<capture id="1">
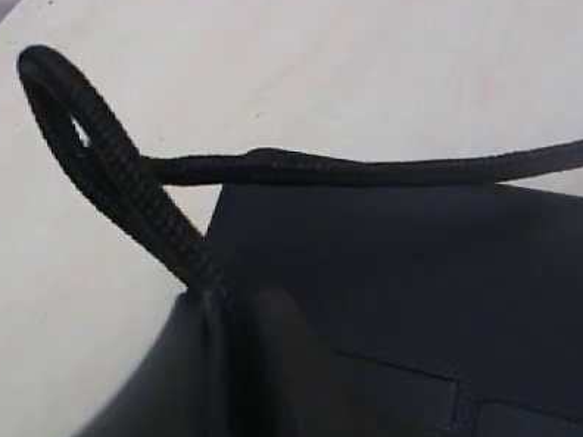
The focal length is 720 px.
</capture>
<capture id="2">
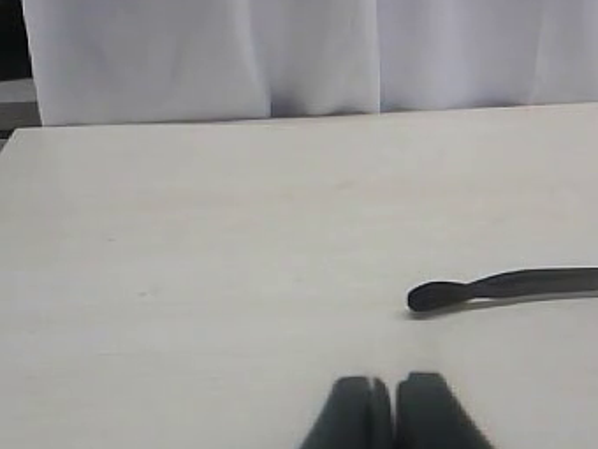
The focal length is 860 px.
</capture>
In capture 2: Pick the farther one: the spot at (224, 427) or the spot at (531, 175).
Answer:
The spot at (531, 175).
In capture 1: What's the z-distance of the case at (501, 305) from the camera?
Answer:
7.7 inches.
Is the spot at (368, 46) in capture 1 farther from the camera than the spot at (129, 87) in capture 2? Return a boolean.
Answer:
False
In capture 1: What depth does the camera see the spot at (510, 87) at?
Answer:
11.9 inches.
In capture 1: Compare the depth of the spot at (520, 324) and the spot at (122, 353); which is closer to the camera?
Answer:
The spot at (520, 324).
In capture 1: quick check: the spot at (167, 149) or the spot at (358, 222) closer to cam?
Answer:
The spot at (358, 222).
